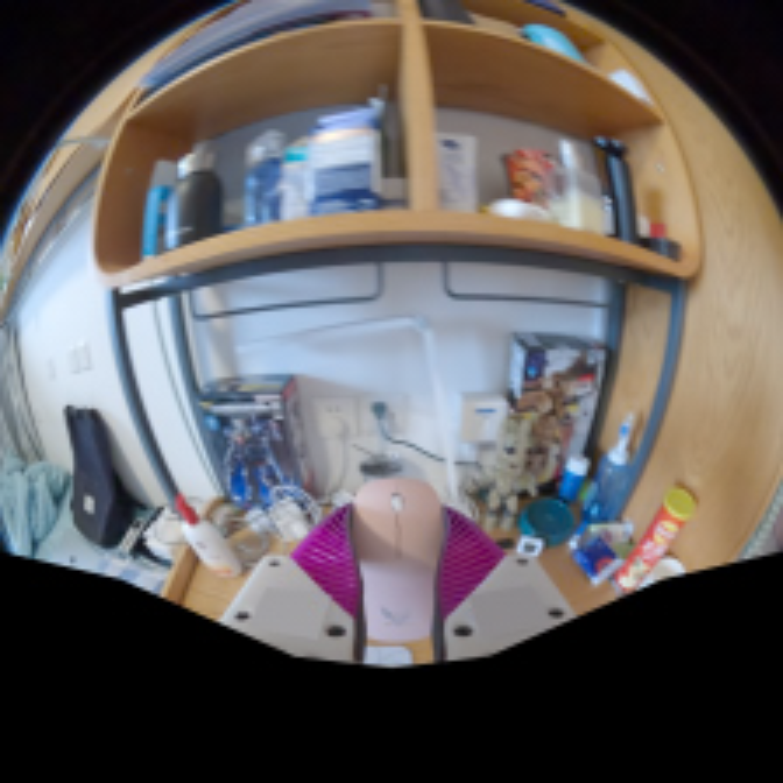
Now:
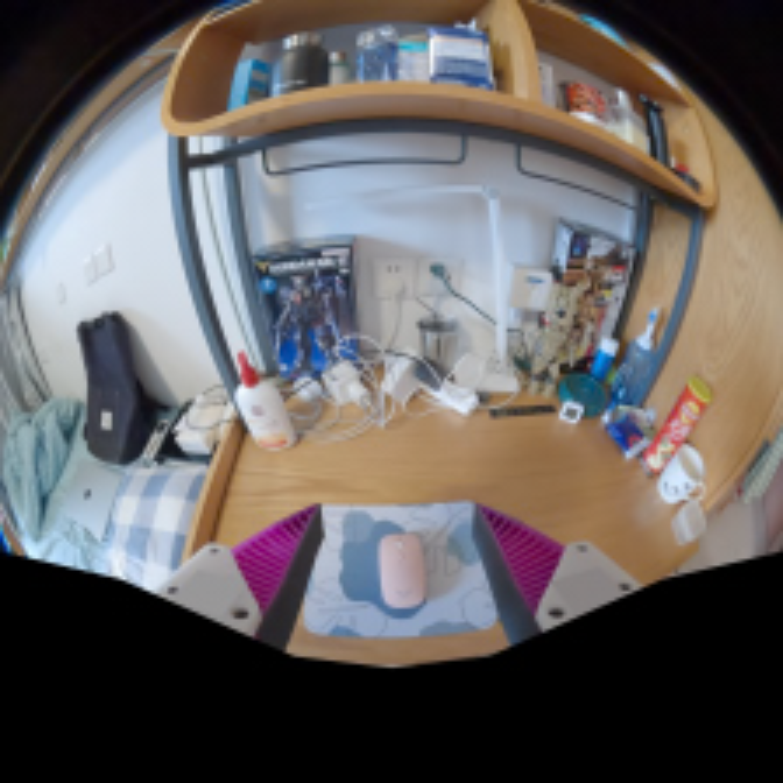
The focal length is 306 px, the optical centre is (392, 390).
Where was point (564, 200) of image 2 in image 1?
[519, 310]
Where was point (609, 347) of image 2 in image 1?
[578, 467]
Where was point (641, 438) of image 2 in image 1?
[613, 559]
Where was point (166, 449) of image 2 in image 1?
[138, 547]
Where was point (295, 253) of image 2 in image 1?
[232, 396]
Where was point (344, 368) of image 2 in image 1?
[287, 509]
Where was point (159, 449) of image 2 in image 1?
[133, 544]
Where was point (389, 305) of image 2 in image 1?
[334, 444]
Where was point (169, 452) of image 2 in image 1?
[142, 550]
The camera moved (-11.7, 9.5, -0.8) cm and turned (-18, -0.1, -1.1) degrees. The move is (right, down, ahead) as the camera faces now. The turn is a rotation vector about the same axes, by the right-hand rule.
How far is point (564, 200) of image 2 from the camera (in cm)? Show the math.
Match in image 1: (519, 310)
Lens distortion: too large to triangulate
Depth by eye ~ 47.6 cm
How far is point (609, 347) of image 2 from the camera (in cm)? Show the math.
Match in image 1: (578, 467)
Lens distortion: too large to triangulate
Depth by eye ~ 57.5 cm
